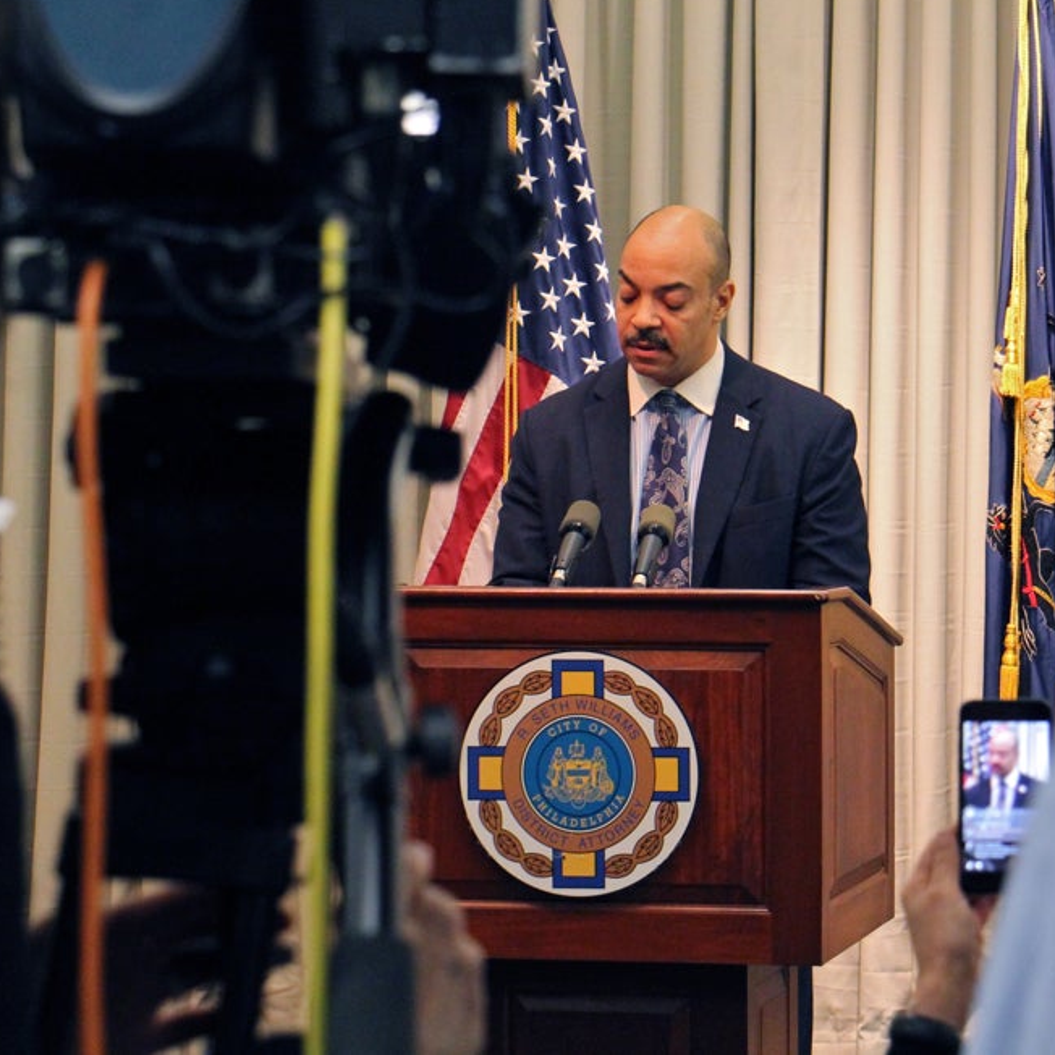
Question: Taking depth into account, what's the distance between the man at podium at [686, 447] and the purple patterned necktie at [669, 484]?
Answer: 0.06 meters

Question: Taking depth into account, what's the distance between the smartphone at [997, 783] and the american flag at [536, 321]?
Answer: 2.25 meters

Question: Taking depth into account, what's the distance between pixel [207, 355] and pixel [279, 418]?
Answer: 0.06 meters

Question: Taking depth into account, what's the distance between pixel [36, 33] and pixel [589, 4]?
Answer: 2.94 meters

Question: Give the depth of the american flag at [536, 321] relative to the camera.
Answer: 4.29 meters

